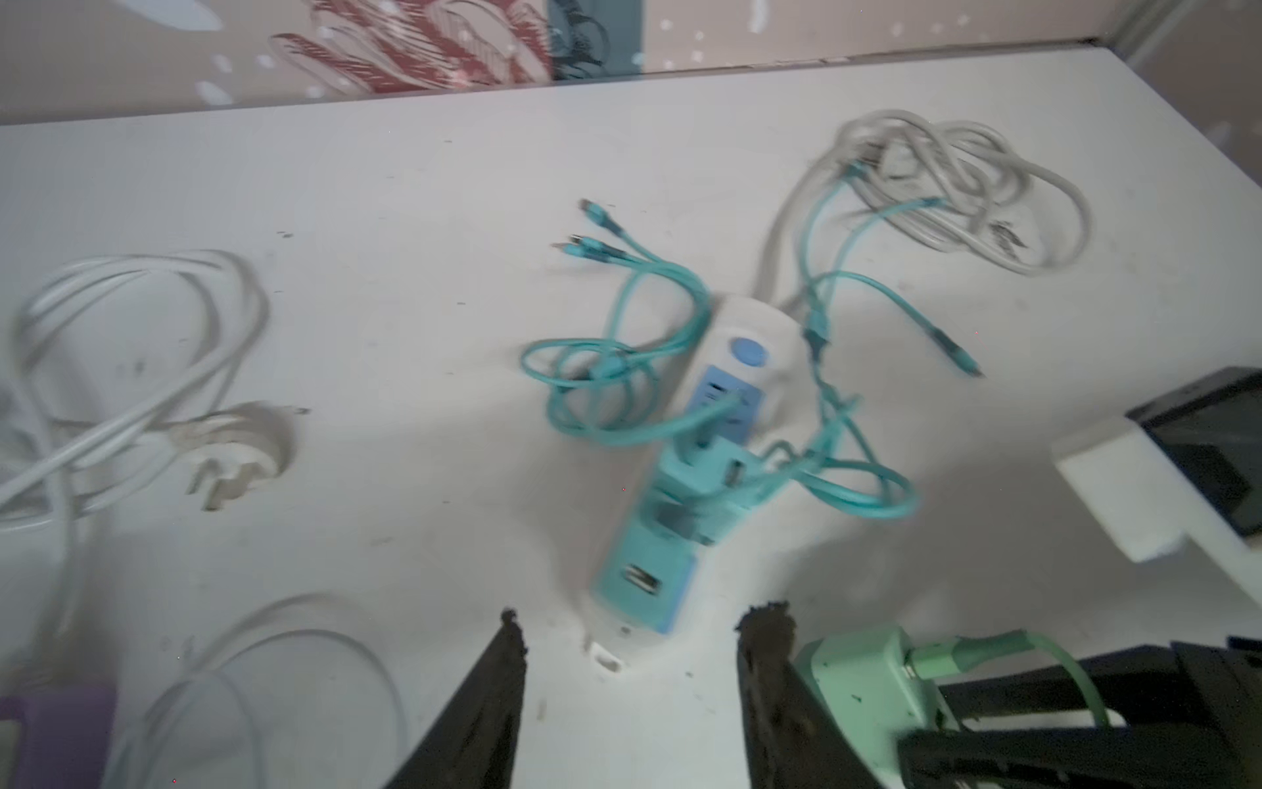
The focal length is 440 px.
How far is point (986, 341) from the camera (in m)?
0.300
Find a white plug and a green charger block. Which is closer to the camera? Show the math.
White plug: at (230, 448), depth ≈ 20.6 cm
Green charger block: at (878, 702), depth ≈ 16.2 cm
Depths: 16.2 < 20.6
Closer to the camera: green charger block
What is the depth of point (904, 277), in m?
0.320
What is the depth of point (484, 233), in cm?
30.9
